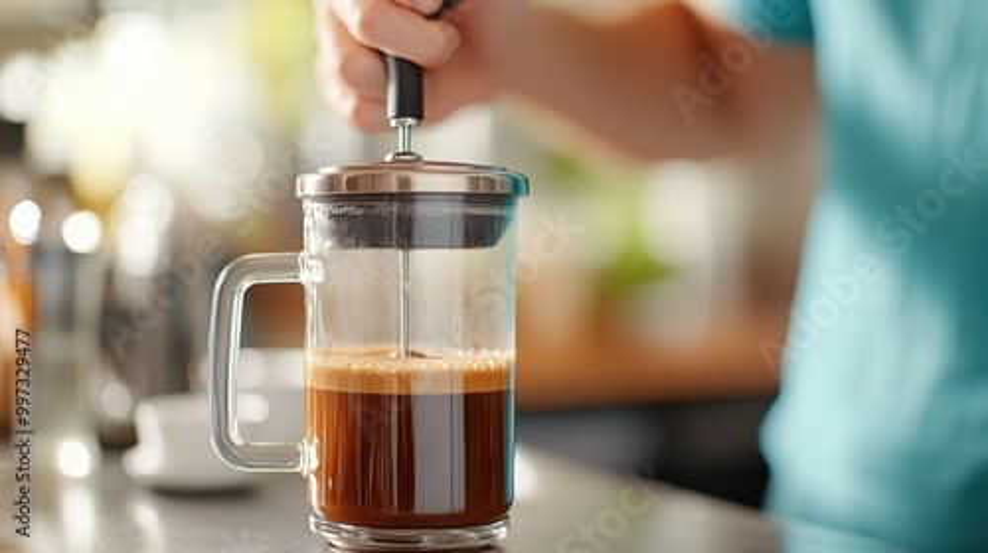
Q: Determine the physical width of the dark brown liquid at [410, 439].
A: 9.0 cm.
Q: Give the true size of the mug handle at [228, 362] along its longest axis.
A: 9.8 cm.
Q: Please give distance of the coffee foam layer at [410, 372] from the mug handle at [228, 362].
A: 10.1 cm.
Q: What is the true length of the metal lid at [411, 178], not its size in pixels?
A: 10.0 cm.
Q: Give the depth of the dark brown liquid at [410, 439] relative to the camera.
A: 93.2 cm.
Q: distance from camera to the coffee foam layer at [410, 372]?
A: 93.2 cm.
